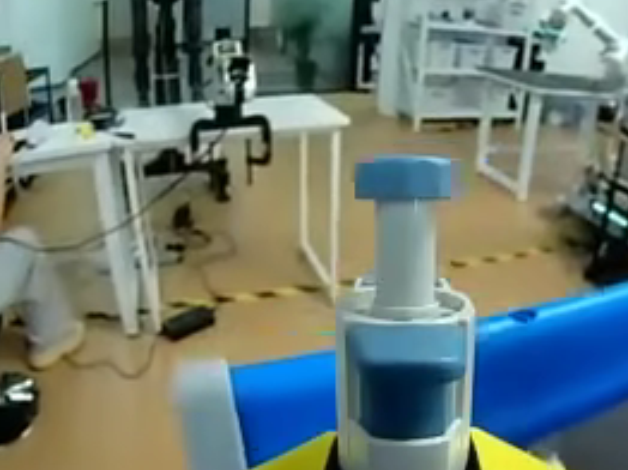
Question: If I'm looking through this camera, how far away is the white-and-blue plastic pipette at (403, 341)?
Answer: Approximately 8 cm

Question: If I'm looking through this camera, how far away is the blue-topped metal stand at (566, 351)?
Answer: Approximately 22 cm

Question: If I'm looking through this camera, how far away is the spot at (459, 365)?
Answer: Approximately 8 cm

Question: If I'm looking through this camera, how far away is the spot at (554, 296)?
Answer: Approximately 204 cm

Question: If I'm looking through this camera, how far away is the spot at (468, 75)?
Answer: Approximately 439 cm

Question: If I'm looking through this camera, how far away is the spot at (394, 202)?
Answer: Approximately 9 cm

